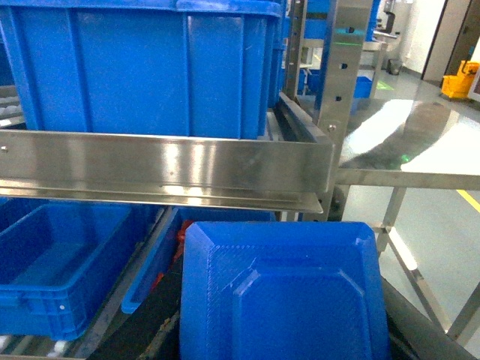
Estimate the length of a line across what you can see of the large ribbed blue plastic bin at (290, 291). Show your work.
Actual span ≈ 4.3 cm
Edges: (182, 291), (381, 291)
Apparent span = 381 − 182 = 199 px
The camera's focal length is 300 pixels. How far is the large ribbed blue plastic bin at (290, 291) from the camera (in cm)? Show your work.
Depth = focal length × actual span ÷ apparent span = 300 × 4.3 ÷ 199 = 6.5 cm
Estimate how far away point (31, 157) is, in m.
0.398
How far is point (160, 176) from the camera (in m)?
0.405
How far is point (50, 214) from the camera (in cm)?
103.8
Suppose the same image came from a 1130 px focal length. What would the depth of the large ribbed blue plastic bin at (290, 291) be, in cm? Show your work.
Depth = focal length × actual span ÷ apparent span = 1130 × 4.3 ÷ 199 = 24.4 cm
